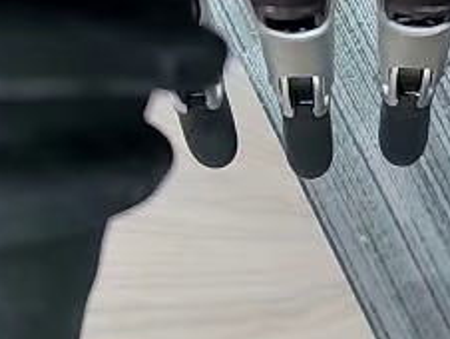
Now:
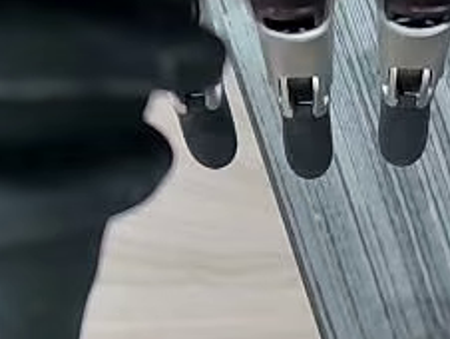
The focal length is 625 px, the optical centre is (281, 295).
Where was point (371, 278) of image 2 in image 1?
[426, 290]
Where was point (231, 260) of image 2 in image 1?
[292, 298]
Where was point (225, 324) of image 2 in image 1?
out of view
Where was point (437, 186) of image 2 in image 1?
out of view
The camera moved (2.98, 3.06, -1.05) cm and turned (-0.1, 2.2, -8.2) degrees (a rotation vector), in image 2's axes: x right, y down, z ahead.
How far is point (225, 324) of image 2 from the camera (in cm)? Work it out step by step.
Same point in image 1: out of view, so can't triangulate
Depth ≈ 47.3 cm
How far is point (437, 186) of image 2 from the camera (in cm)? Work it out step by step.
Same point in image 1: out of view, so can't triangulate
Depth ≈ 62.4 cm
